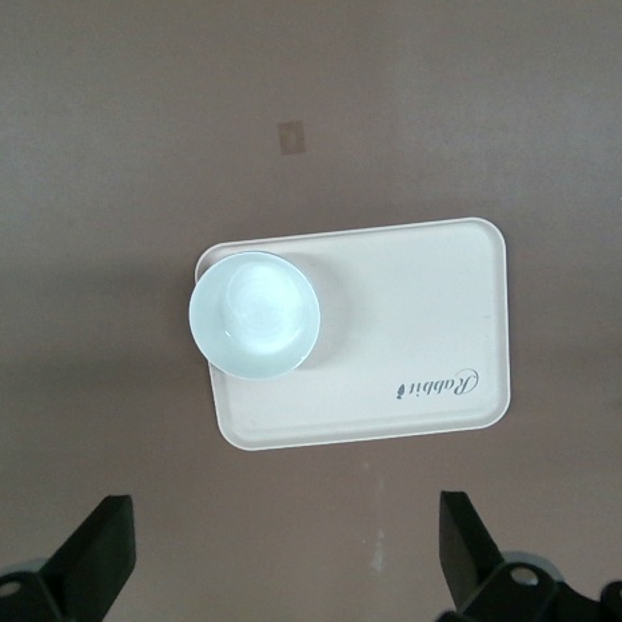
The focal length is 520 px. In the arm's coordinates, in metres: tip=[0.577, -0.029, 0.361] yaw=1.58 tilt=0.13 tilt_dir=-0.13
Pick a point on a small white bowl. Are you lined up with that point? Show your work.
Small white bowl: at (254, 302)
Where the gripper would land: (316, 301)
Offset right in the image ≈ -0.062 m
Offset up in the image ≈ -0.007 m
Image right, in the arm's axes = (cos(yaw), sin(yaw)) = (cos(1.58), sin(1.58)) = (-0.009, 1.000)
Image up, in the arm's axes = (-sin(yaw), cos(yaw)) = (-1.000, -0.009)
Move = offset right × image right + offset up × image up = -0.062 × (-0.009, 1.000) + (-0.007) × (-1.000, -0.009) = (0.008, -0.062) m
New position = tip + move = (0.577, -0.029) + (0.008, -0.062) = (0.585, -0.091) m
Length of the move = √(0.008² + (-0.062)²) = 0.063 m
Lined up (within 0.02 m)? 0.063 ≥ 0.02, so no
